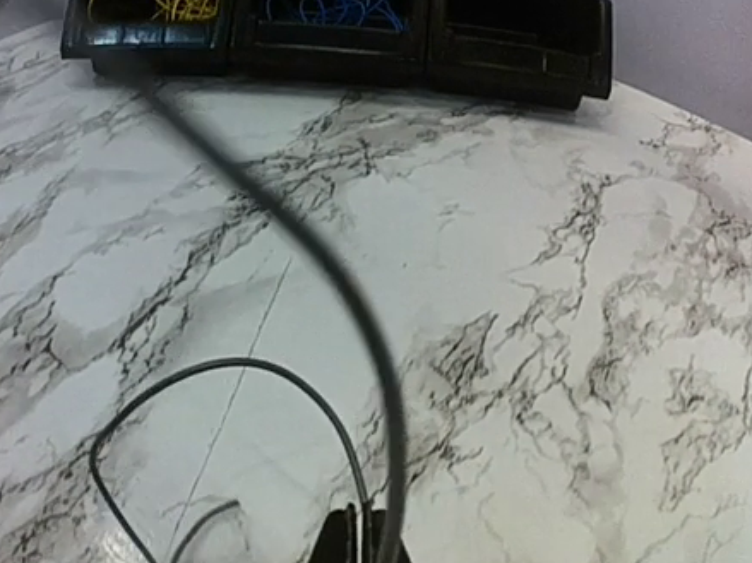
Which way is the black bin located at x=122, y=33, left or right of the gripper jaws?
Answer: For the black bin located at x=122, y=33, it's left.
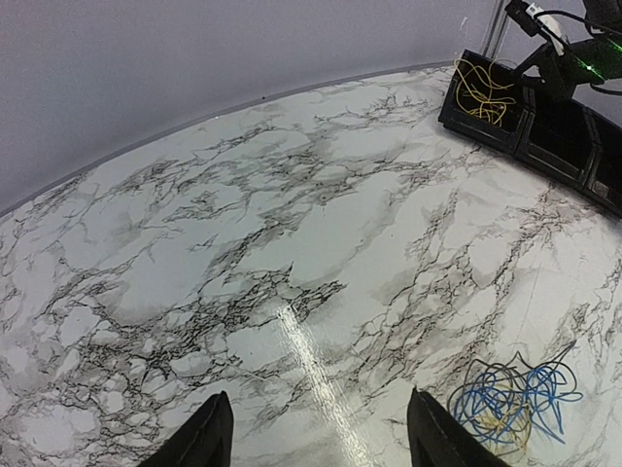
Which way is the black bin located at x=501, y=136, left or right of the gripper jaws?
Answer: For the black bin located at x=501, y=136, it's right.
